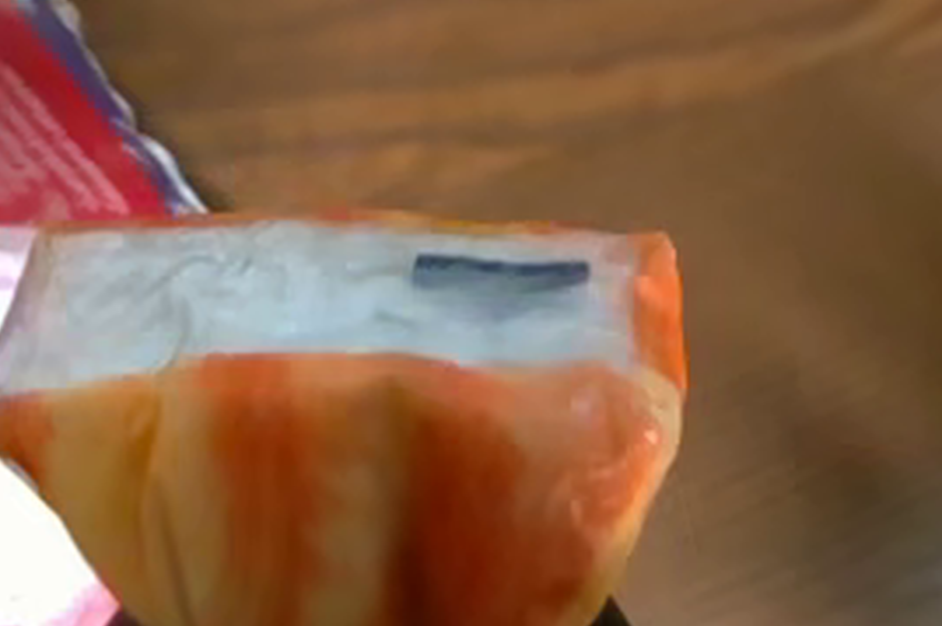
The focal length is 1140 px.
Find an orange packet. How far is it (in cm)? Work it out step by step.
Location: (334, 417)
Opposite edges: (57, 512), (642, 512)
Span in the image = 642 - 57 = 585 px
Actual span ≈ 3.7 cm
Distance = focal length * actual span / span in the image = 1140 * 3.7 / 585 = 7.2 cm
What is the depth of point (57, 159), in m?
0.221
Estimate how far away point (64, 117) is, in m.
0.224
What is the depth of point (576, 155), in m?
0.337
